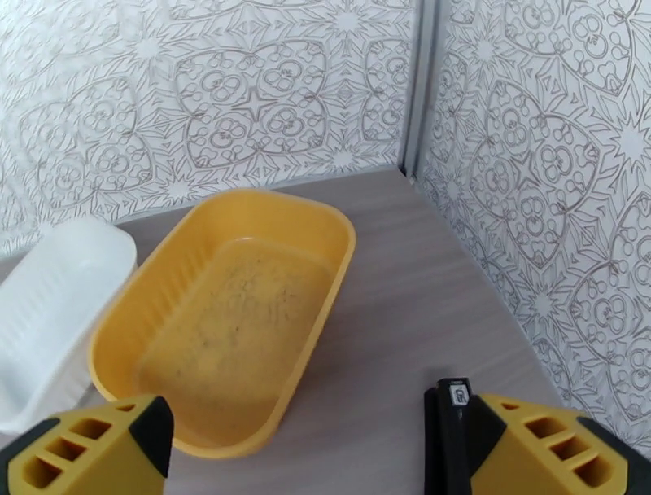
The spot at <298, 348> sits 289 mm from the camera.
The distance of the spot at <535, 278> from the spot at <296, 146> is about 359 mm.
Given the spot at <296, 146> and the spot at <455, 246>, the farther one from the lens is the spot at <296, 146>.
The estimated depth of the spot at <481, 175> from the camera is 396 mm.
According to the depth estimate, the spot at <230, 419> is 240 mm from the camera.
